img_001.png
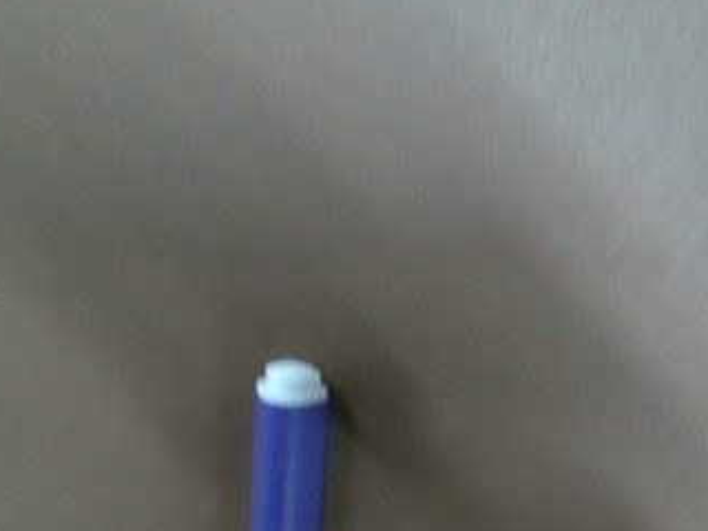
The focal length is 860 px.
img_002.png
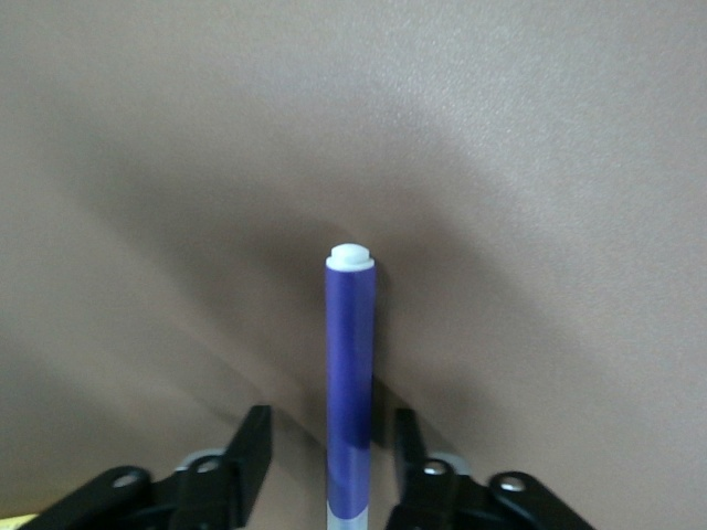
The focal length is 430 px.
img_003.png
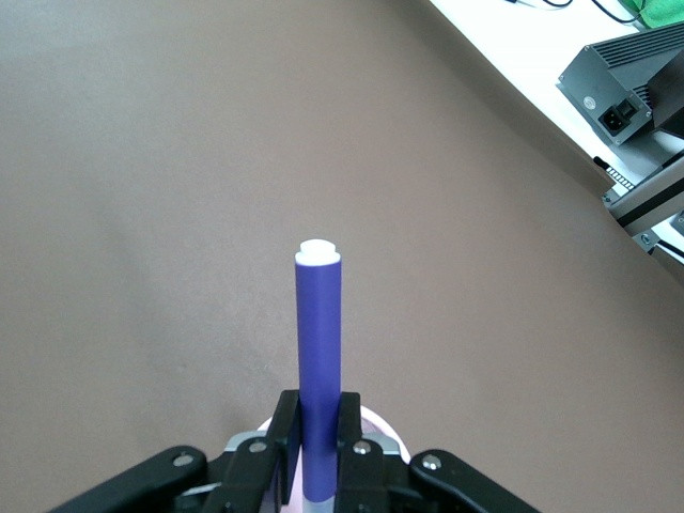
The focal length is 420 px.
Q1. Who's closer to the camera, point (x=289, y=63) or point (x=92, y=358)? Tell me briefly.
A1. Looks like point (x=92, y=358).

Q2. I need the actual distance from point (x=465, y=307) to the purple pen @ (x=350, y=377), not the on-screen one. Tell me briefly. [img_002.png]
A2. approx 0.043 meters

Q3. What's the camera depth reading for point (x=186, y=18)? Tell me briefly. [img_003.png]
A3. I'd estimate 0.428 meters.

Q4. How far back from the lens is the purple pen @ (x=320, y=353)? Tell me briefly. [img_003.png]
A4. That's 0.141 meters.

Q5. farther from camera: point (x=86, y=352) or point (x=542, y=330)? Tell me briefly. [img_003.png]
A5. It's point (x=542, y=330).

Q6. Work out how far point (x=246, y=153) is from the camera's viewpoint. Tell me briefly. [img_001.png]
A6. 0.180 meters from the camera.

